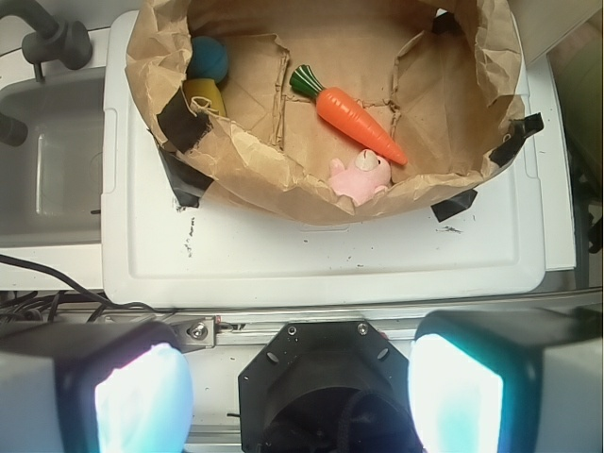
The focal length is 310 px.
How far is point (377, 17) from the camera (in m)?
0.29
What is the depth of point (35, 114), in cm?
36.2
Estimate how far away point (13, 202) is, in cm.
35.0
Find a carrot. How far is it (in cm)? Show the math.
Location: (338, 109)
Edge pixels: (292, 74), (407, 160)
Size in the image = sqrt((407 - 292)**2 + (160 - 74)**2) = 144 px
Actual size ~ 12.9 cm
Depth = focal length * actual size / size in the image = 310 * 12.9 / 144 = 27.8 cm
